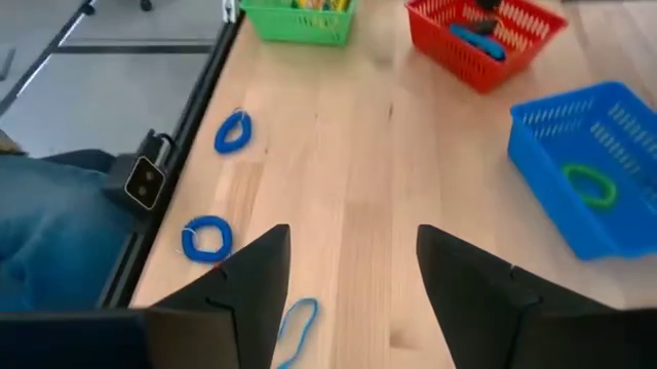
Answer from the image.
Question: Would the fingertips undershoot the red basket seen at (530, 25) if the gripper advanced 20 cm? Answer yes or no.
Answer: Yes.

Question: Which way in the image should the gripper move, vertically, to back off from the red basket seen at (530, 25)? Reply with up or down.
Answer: Down.

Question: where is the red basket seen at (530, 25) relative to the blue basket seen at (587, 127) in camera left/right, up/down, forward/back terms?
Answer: 2.7 cm to the left, 13.3 cm up, 5.4 cm forward.

